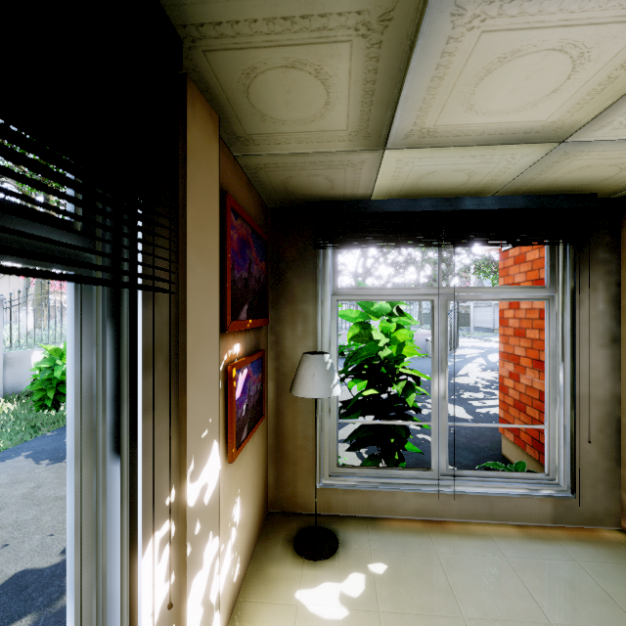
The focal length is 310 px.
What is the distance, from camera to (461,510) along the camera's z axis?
9.02ft

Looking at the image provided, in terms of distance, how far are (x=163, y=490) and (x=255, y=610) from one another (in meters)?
1.41

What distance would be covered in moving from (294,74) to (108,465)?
155 centimetres

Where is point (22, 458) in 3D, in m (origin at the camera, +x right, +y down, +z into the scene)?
(-4.37, 2.18, 4.70)

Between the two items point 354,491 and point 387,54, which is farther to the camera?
point 354,491

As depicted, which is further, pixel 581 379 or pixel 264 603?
pixel 581 379

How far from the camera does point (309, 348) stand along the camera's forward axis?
286 centimetres

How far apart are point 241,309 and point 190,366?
2.28 ft

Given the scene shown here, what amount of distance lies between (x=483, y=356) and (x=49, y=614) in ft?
55.8

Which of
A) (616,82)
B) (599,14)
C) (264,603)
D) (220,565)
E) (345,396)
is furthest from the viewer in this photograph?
(345,396)

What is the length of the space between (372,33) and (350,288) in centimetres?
193

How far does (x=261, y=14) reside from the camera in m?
1.02

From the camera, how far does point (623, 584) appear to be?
2109 mm

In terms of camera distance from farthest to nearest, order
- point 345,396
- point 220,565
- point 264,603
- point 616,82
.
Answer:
point 345,396
point 264,603
point 220,565
point 616,82

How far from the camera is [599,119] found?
158 cm

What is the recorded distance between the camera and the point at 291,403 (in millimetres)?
2871

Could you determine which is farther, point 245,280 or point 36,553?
point 36,553

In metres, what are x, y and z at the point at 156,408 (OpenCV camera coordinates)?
(-0.56, 0.34, 1.11)

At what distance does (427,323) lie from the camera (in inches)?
2282

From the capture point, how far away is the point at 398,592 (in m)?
2.05

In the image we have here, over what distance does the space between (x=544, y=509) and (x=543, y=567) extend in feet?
1.89

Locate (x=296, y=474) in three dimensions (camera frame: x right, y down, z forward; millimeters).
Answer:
(-148, 1483, 2867)

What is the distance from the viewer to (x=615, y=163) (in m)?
2.05
